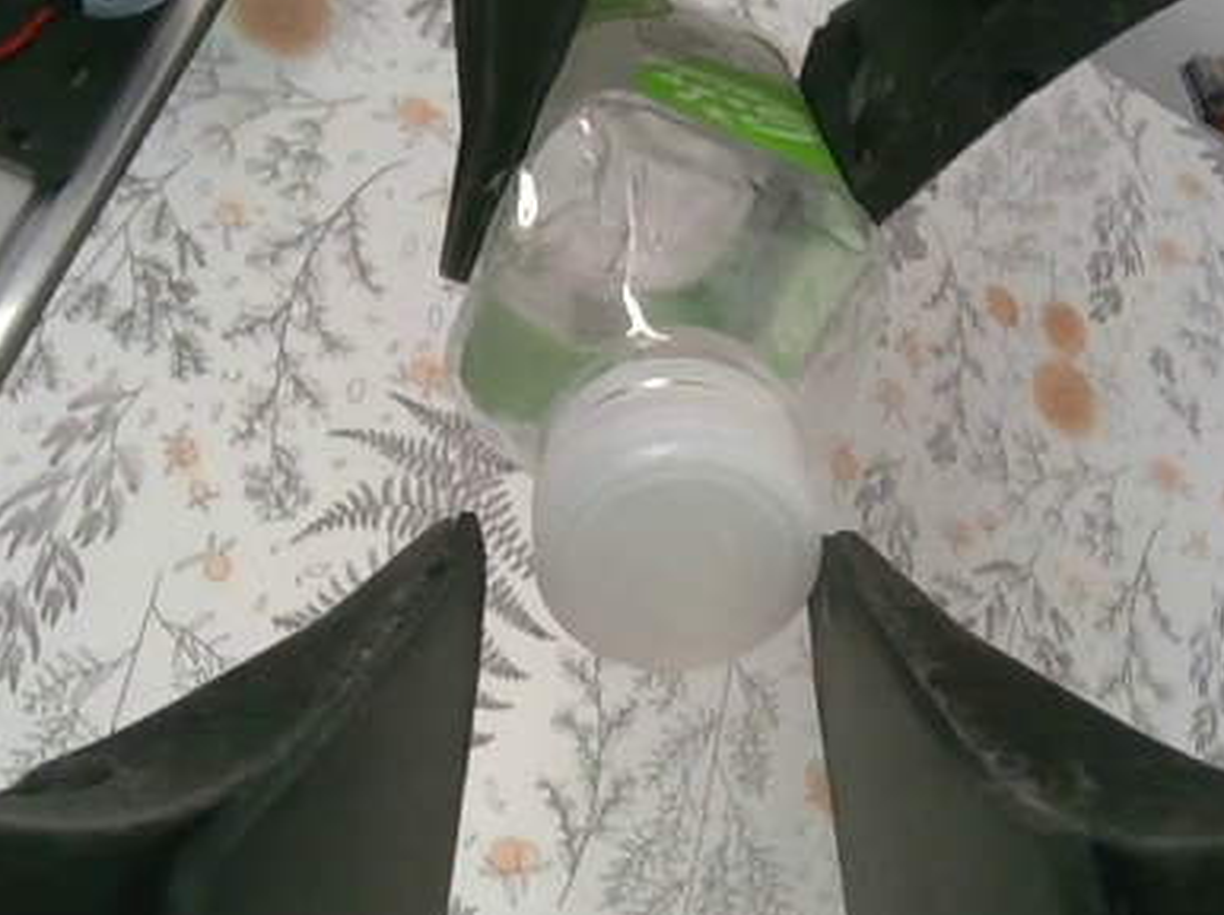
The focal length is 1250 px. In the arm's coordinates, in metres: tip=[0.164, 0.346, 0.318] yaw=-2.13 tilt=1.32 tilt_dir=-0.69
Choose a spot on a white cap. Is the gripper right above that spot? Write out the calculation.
White cap: pixel (675, 516)
Spot straight below the gripper: (643, 559)
Error right in the picture ≈ -0.003 m
Error up in the picture ≈ -0.001 m
Picture right, in the arm's axes = (cos(yaw), sin(yaw)) = (cos(-2.13), sin(-2.13)) = (-0.531, -0.848)
Picture up, in the arm's axes = (-sin(yaw), cos(yaw)) = (0.848, -0.531)
Move = error right × picture right + error up × picture up = -0.003 × (-0.531, -0.848) + (-0.001) × (0.848, -0.531) = (0.001, 0.003) m
New position = tip + move = (0.164, 0.346) + (0.001, 0.003) = (0.165, 0.349) m
Distance to move = √(0.001² + 0.003²) = 0.003 m
Lined up (within 0.02 m)? 0.003 < 0.02, so yes
